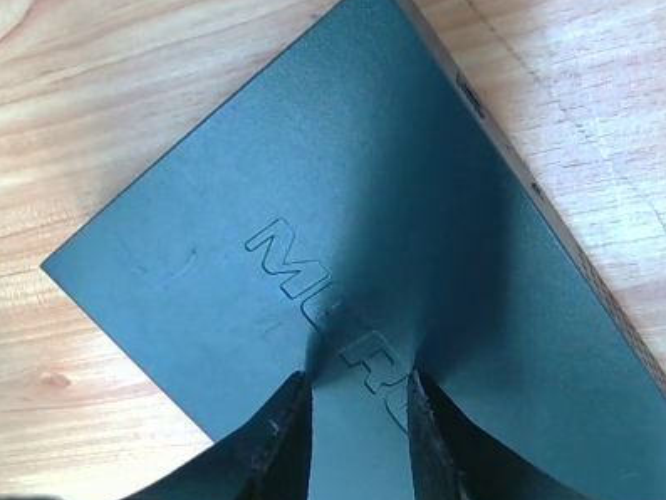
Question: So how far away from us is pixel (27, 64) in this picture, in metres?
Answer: 0.161 m

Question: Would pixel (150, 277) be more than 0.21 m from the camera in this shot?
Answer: nope

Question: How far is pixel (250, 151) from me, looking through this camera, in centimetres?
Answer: 13.2 cm

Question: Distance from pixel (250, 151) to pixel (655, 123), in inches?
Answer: 3.4 in

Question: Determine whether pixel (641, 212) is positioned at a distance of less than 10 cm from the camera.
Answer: nope

